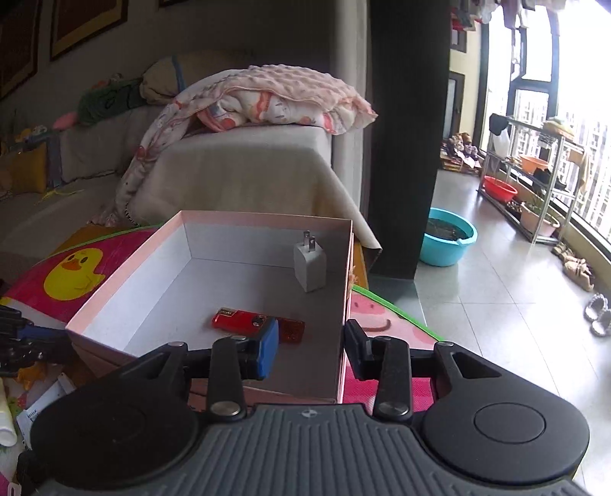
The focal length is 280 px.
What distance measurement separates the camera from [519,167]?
1.601 m

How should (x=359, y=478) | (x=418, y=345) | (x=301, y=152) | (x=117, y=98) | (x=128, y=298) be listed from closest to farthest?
(x=359, y=478) → (x=128, y=298) → (x=418, y=345) → (x=301, y=152) → (x=117, y=98)

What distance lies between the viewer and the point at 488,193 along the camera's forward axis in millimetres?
2037

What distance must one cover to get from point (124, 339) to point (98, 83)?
147.5cm

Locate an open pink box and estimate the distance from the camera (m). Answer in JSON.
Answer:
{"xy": [115, 290], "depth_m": 0.185}

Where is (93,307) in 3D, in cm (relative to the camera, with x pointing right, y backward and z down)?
(-15.6, -16.1, 3.5)

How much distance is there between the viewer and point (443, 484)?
33 millimetres

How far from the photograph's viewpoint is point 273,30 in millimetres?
843

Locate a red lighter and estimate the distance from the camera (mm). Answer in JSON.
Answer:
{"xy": [244, 319], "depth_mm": 212}

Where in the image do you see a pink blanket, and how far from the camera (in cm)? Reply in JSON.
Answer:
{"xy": [275, 95], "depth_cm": 37.3}

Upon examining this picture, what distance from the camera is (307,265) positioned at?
0.237m

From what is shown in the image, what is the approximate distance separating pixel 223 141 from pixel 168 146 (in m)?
0.098

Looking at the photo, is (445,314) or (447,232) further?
(447,232)

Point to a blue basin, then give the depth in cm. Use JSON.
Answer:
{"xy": [449, 245], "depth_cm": 111.5}

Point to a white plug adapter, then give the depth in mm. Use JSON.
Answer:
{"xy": [310, 267], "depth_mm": 240}

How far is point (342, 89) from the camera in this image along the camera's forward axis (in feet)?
1.327

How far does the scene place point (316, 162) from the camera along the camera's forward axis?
0.351 meters

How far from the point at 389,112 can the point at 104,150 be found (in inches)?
44.56

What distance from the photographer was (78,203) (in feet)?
2.274

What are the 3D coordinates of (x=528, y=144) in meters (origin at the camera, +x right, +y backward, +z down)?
(1.781, -1.662, -0.930)

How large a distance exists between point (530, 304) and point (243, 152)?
134.8 cm

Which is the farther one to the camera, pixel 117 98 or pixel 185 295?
pixel 117 98
